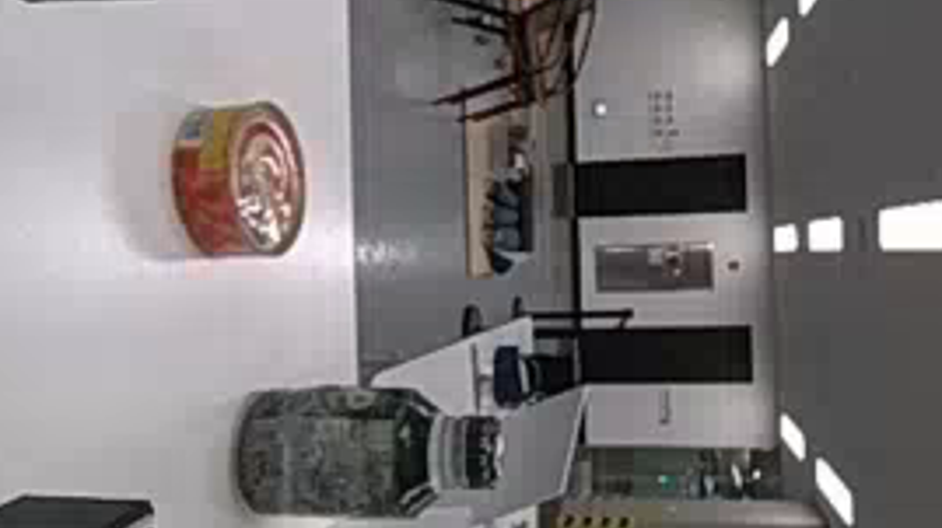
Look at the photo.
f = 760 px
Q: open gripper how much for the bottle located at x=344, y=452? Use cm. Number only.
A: 6.2
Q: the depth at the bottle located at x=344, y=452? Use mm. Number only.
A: 375
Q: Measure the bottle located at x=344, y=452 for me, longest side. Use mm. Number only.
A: 133
